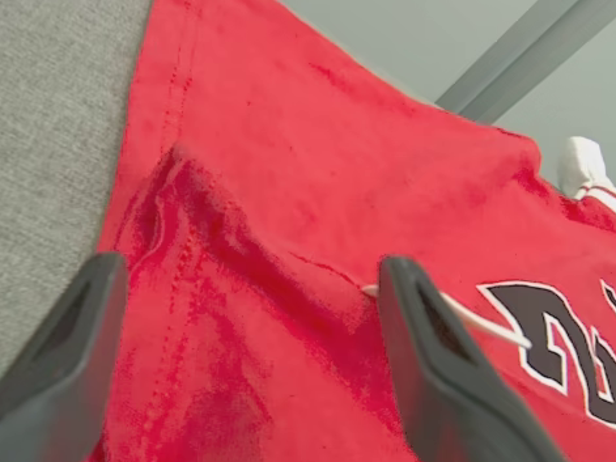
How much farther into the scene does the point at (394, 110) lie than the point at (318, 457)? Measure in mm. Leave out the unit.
145
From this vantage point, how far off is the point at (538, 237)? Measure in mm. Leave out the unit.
288
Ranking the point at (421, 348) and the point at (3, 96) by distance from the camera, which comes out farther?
point at (3, 96)
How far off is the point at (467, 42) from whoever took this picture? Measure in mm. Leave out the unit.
654
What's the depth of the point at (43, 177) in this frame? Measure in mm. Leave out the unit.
150
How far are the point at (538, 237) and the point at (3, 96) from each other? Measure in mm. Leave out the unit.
223
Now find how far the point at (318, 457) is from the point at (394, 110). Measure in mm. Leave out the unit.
181
